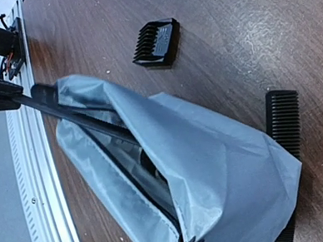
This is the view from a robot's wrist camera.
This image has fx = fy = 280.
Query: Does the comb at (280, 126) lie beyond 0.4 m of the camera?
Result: No.
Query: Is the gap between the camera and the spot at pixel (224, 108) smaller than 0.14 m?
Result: No.
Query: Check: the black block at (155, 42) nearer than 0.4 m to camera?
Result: Yes.
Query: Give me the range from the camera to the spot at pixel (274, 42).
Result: 0.21 m.
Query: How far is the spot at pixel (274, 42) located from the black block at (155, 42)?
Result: 0.12 m.
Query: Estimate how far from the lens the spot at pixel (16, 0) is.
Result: 0.72 m.
